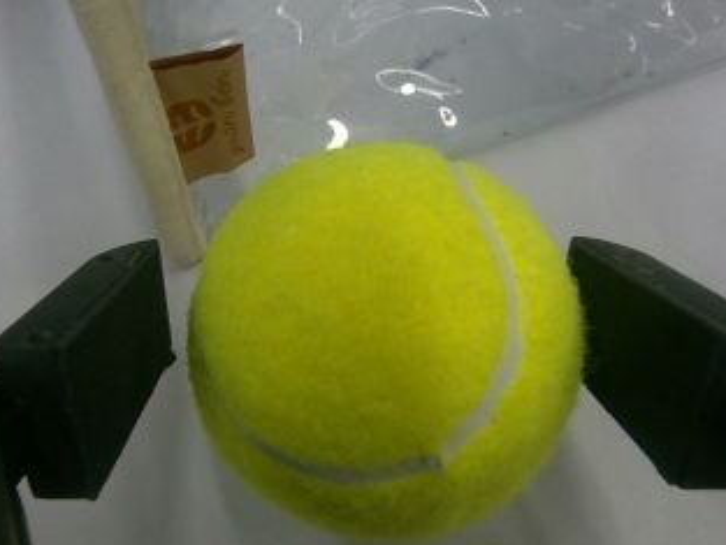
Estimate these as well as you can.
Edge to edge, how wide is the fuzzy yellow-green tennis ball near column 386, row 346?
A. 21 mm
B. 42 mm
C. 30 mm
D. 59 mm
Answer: D
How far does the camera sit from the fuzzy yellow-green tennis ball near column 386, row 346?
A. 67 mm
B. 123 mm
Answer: A
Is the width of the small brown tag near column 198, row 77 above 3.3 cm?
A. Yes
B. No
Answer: B
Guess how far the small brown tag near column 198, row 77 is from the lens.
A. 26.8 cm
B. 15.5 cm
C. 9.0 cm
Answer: C
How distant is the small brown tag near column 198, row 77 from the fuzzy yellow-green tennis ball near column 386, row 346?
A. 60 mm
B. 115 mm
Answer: A
